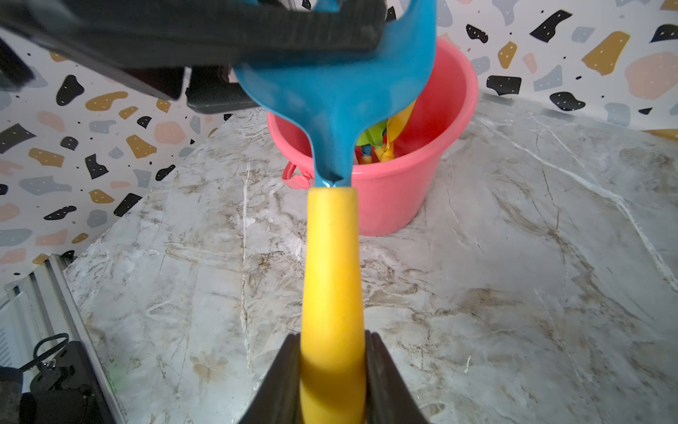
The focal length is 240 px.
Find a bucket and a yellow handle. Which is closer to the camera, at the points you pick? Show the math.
Bucket: at (392, 184), depth ≈ 22.3 cm
Yellow handle: at (333, 386), depth ≈ 6.0 cm
Depths: 6.0 < 22.3
Closer to the camera: yellow handle
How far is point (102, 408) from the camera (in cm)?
31.3
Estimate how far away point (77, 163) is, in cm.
45.1
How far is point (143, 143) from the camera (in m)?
0.516
